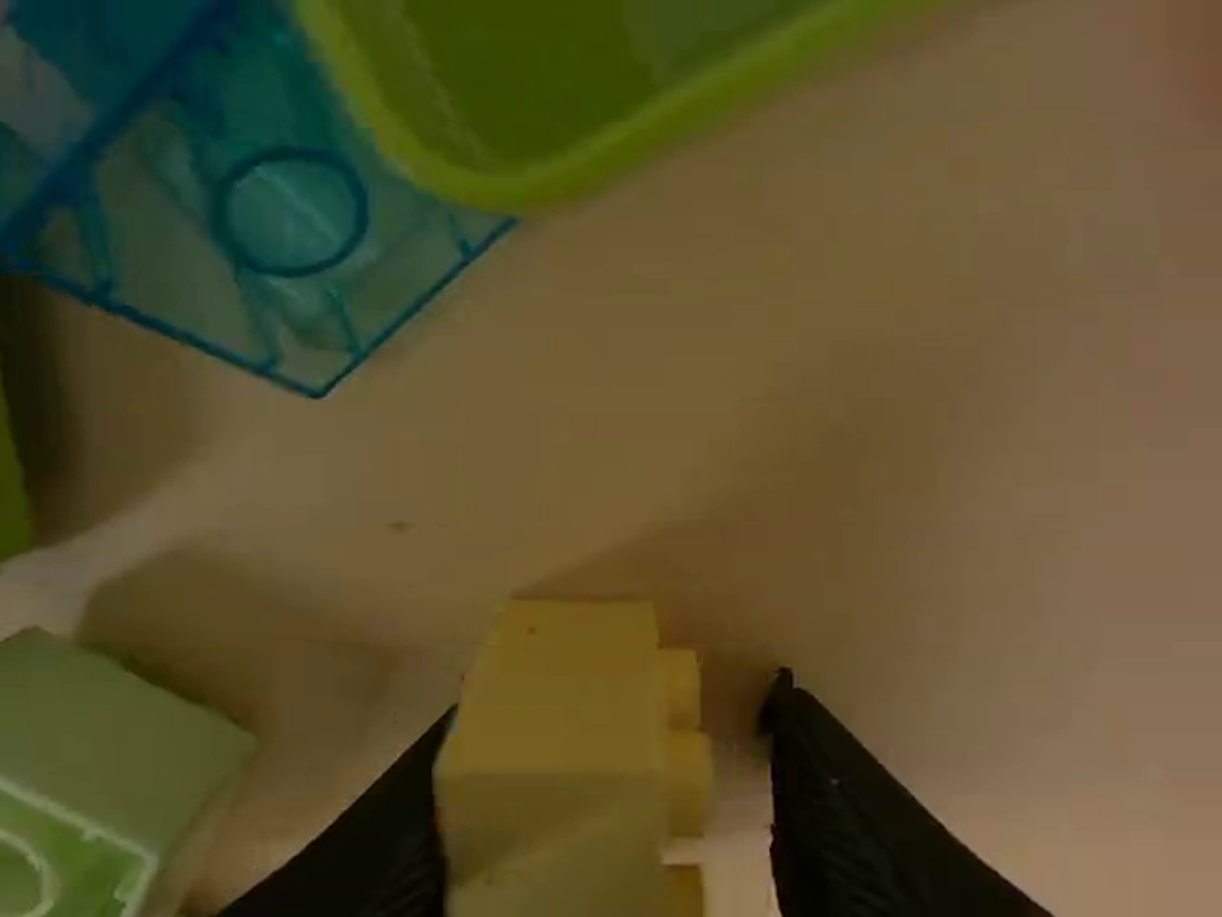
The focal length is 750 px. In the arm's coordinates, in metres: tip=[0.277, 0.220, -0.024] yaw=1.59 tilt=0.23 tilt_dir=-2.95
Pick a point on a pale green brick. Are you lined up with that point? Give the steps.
Pale green brick: at (115, 755)
Going straight down, the gripper lands at: (632, 721)
Error right in the image ~ -0.059 m
Error up in the image ~ 0.004 m
Image right, in the arm's axes = (cos(yaw), sin(yaw)) = (cos(1.59), sin(1.59)) = (-0.019, 1.000)
Image up, in the arm's axes = (-sin(yaw), cos(yaw)) = (-1.000, -0.019)
Move = error right * image right + error up * image up = -0.059 * (-0.019, 1.000) + 0.004 * (-1.000, -0.019) = (-0.003, -0.059) m
Goal = tip + move = (0.277, 0.220) + (-0.003, -0.059) = (0.274, 0.161) m
Distance to move = sqrt((-0.003)**2 + (-0.059)**2) = 0.059 m
Lined up (within 0.02 m)? 0.059 >= 0.02, so no
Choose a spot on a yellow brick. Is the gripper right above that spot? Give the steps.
Yellow brick: at (556, 755)
Going straight down, the gripper lands at: (632, 721)
Error right in the image ~ -0.006 m
Error up in the image ~ 0.016 m (measured in the arm's xy plane; from this camera angle, the point appears below the landing spot)
Image right, in the arm's axes = (cos(yaw), sin(yaw)) = (cos(1.59), sin(1.59)) = (-0.019, 1.000)
Image up, in the arm's axes = (-sin(yaw), cos(yaw)) = (-1.000, -0.019)
Move = error right * image right + error up * image up = -0.006 * (-0.019, 1.000) + 0.016 * (-1.000, -0.019) = (-0.016, -0.006) m
Goal = tip + move = (0.277, 0.220) + (-0.016, -0.006) = (0.261, 0.214) m
Distance to move = sqrt((-0.016)**2 + (-0.006)**2) = 0.017 m
Lined up (within 0.02 m)? 0.017 < 0.02, so yes
